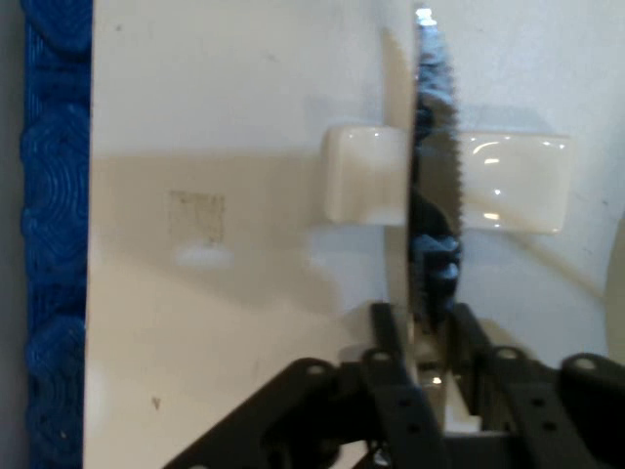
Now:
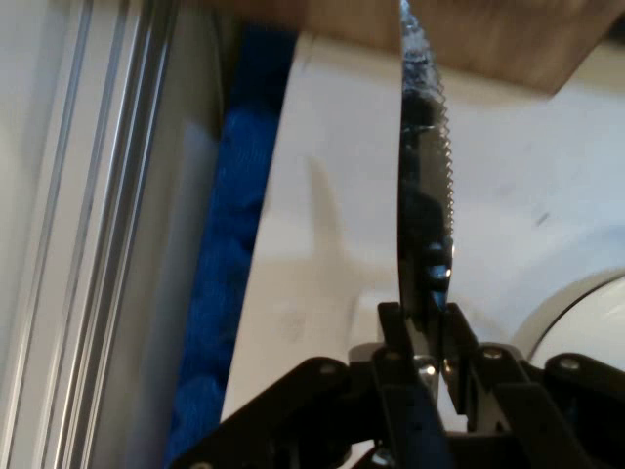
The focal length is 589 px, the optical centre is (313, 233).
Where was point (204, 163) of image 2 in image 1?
out of view
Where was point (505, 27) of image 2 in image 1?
out of view
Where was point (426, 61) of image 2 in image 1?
moved
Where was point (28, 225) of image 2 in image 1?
out of view
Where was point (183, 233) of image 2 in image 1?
out of view
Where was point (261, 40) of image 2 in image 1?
out of view
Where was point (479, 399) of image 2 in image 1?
on the gripper
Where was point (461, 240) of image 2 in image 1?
[520, 9]
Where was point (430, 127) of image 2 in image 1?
moved
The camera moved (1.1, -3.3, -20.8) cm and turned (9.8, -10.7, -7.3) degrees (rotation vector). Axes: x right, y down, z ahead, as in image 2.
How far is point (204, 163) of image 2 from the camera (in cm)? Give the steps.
In image 1: out of view, so can't triangulate
Depth by eye ≈ 70.0 cm
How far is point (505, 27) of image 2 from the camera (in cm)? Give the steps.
In image 1: out of view, so can't triangulate
Depth by eye ≈ 31.6 cm
